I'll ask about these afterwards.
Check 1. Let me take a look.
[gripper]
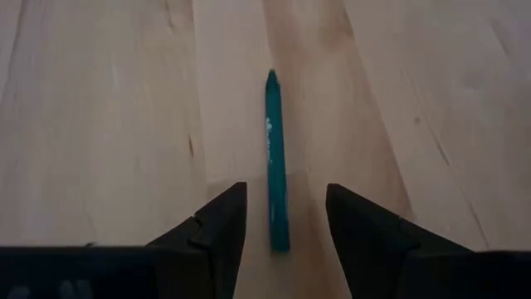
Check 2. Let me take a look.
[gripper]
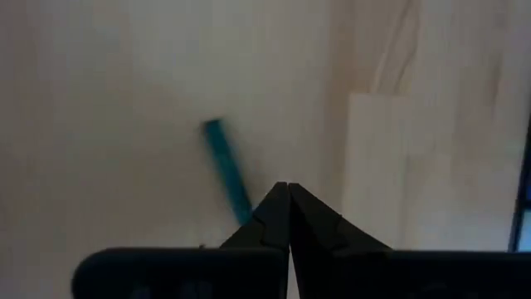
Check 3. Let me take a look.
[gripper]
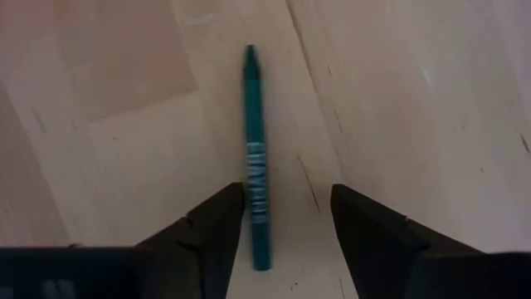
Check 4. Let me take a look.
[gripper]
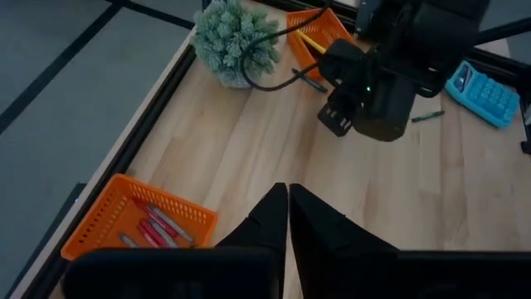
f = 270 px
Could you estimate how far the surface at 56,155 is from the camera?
About 121.8 centimetres

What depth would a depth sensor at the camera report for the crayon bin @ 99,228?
About 35.8 centimetres

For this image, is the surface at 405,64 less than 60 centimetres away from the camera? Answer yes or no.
Yes

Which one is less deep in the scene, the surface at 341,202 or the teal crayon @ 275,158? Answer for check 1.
The surface at 341,202

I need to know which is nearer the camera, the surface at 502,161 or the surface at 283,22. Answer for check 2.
The surface at 283,22

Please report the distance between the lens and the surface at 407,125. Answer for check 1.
About 14.8 centimetres

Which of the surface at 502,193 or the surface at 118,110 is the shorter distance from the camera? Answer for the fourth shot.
The surface at 502,193

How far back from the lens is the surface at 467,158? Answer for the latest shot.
About 53.2 centimetres

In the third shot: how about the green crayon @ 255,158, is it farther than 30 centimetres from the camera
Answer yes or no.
No

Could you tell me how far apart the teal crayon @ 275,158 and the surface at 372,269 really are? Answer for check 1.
About 6.8 centimetres

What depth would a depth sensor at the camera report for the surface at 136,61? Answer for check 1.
About 14.8 centimetres

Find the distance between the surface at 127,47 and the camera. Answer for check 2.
About 9.1 centimetres

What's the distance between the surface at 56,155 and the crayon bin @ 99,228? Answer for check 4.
About 113.7 centimetres

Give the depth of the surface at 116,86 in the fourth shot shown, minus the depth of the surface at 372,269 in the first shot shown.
137.2 centimetres

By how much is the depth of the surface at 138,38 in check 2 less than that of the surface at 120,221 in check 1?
2.5 centimetres

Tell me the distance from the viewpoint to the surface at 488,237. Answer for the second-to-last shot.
About 11.4 centimetres

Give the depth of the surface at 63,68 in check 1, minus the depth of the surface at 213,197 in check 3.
5.4 centimetres

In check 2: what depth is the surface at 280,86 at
About 12.0 centimetres

